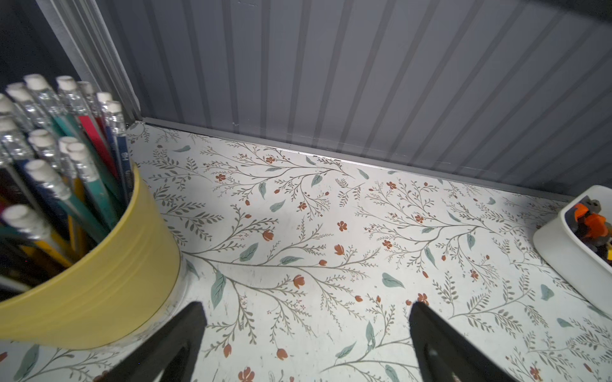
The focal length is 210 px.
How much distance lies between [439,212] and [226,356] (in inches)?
15.49

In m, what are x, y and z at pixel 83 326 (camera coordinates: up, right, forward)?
(-0.084, -0.147, 0.141)

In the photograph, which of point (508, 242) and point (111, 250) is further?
point (508, 242)

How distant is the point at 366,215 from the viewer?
36.6cm

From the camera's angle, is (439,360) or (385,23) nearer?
(439,360)

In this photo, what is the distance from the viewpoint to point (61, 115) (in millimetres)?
121

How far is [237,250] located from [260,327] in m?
0.093

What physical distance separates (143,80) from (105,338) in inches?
15.64

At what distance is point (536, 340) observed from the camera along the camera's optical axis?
0.286m

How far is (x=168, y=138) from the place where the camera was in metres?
0.390

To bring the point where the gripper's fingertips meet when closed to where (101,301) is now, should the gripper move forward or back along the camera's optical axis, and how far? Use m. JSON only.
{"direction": "forward", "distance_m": 0.041}

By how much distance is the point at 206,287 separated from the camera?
0.843ft

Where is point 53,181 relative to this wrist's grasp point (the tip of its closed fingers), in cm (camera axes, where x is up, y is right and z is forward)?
(5.4, -11.6, 0.3)

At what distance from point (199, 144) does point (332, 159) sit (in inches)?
10.10

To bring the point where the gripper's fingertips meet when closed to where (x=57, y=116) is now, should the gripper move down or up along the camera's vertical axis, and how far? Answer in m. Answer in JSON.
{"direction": "up", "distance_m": 0.089}

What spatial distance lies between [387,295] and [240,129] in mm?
394

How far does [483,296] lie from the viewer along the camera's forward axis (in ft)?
1.025

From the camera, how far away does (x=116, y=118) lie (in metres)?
0.131

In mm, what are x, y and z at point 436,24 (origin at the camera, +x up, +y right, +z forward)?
(224, 188, 308)

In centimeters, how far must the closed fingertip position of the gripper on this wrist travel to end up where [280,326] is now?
18.1

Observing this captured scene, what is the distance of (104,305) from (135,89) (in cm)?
41.2

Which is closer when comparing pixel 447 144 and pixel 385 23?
pixel 385 23

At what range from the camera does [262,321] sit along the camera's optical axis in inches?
9.70

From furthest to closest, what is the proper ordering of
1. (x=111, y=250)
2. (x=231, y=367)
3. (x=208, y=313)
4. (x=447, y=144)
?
(x=447, y=144) > (x=208, y=313) > (x=231, y=367) > (x=111, y=250)

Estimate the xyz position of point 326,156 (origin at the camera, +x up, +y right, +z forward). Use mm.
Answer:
(66, 42, 444)

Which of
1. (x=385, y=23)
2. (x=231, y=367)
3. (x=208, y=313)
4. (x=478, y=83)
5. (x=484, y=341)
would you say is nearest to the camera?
(x=231, y=367)

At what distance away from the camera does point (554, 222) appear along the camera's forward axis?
1.218 ft
